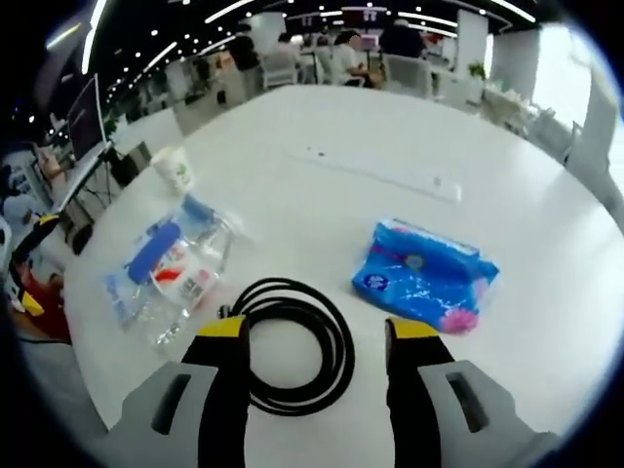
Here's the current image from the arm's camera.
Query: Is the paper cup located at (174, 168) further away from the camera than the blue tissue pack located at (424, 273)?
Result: yep
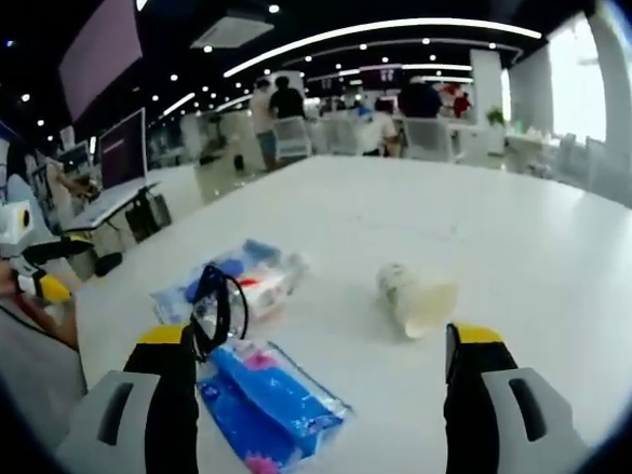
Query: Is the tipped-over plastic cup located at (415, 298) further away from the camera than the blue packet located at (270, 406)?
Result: yep
